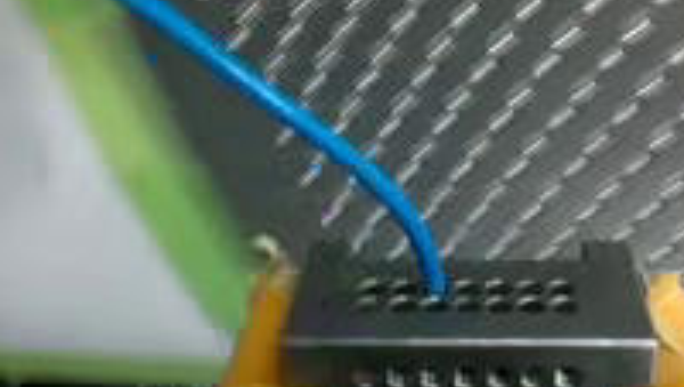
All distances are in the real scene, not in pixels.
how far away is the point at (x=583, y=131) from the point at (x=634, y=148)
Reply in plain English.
approx 1.7 cm
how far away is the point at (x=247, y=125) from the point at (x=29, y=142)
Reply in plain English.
approx 10.6 cm
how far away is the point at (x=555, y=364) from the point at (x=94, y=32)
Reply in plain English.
approx 28.3 cm
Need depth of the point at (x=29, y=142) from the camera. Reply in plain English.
I'd say 42.2 cm.
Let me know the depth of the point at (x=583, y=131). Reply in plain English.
Somewhere near 31.1 cm.
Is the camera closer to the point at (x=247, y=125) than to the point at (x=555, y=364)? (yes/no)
no
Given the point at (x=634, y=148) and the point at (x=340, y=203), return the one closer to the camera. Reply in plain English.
The point at (x=634, y=148) is nearer the lens.
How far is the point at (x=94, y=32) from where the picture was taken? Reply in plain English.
Around 36.0 cm.
